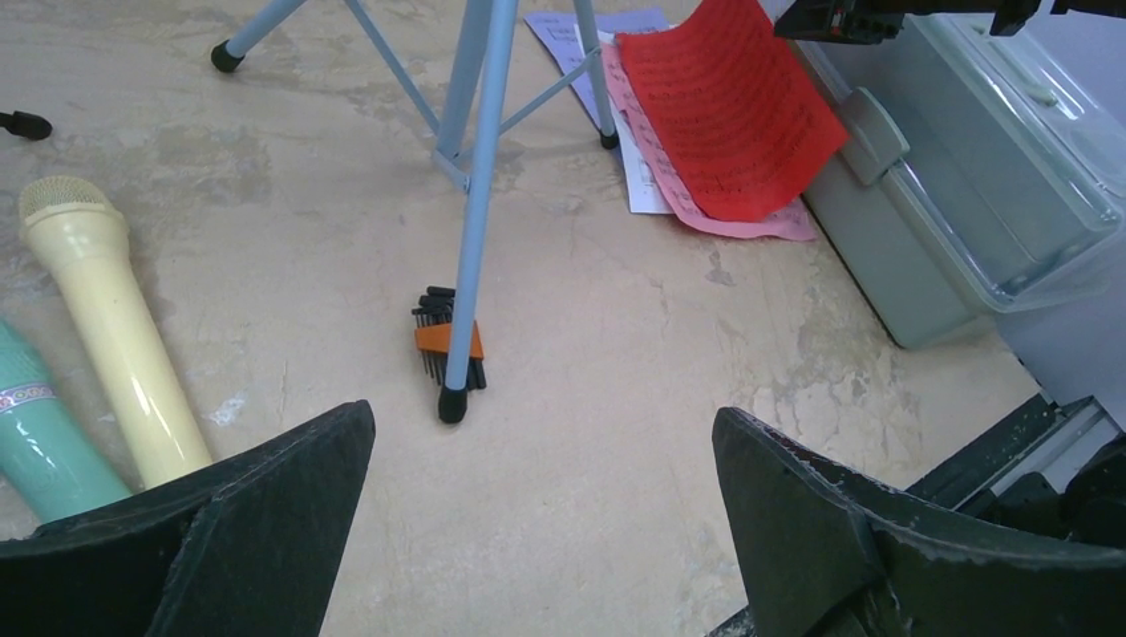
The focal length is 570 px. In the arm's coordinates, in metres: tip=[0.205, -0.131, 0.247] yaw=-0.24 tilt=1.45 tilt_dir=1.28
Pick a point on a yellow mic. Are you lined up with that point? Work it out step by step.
Yellow mic: at (113, 345)
Going straight down, the gripper lands at: (421, 580)
Offset right in the picture ≈ -0.186 m
Offset up in the picture ≈ 0.101 m
Picture right, in the arm's axes = (cos(yaw), sin(yaw)) = (cos(-0.24), sin(-0.24)) = (0.971, -0.238)
Picture up, in the arm's axes = (-sin(yaw), cos(yaw)) = (0.238, 0.971)
Move = offset right * picture right + offset up * picture up = -0.186 * (0.971, -0.238) + 0.101 * (0.238, 0.971) = (-0.157, 0.142) m
Goal = tip + move = (0.205, -0.131) + (-0.157, 0.142) = (0.048, 0.011) m
Length of the move = sqrt((-0.157)^2 + 0.142^2) = 0.212 m
Lined up (within 0.02 m)? 0.212 >= 0.02, so no
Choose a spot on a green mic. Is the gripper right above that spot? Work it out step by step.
Green mic: at (40, 438)
Going straight down, the gripper lands at: (421, 580)
Offset right in the picture ≈ -0.196 m
Offset up in the picture ≈ 0.046 m
Picture right, in the arm's axes = (cos(yaw), sin(yaw)) = (cos(-0.24), sin(-0.24)) = (0.971, -0.238)
Picture up, in the arm's axes = (-sin(yaw), cos(yaw)) = (0.238, 0.971)
Move = offset right * picture right + offset up * picture up = -0.196 * (0.971, -0.238) + 0.046 * (0.238, 0.971) = (-0.179, 0.091) m
Goal = tip + move = (0.205, -0.131) + (-0.179, 0.091) = (0.026, -0.040) m
Length of the move = sqrt((-0.179)^2 + 0.091^2) = 0.201 m
Lined up (within 0.02 m)? 0.201 >= 0.02, so no
